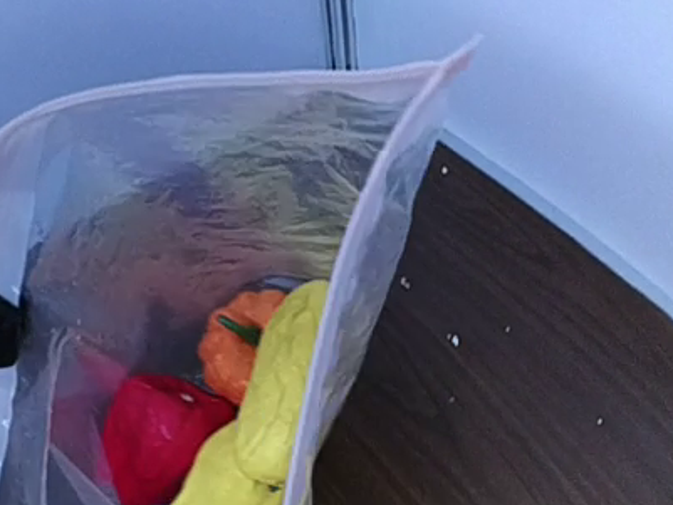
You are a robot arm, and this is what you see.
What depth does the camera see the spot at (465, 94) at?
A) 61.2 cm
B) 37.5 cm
A
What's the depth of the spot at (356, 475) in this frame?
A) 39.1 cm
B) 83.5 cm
A
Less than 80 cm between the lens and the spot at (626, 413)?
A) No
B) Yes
B
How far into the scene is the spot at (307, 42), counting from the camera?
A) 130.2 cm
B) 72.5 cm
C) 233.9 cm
B
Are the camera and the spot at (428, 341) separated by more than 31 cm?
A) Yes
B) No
A
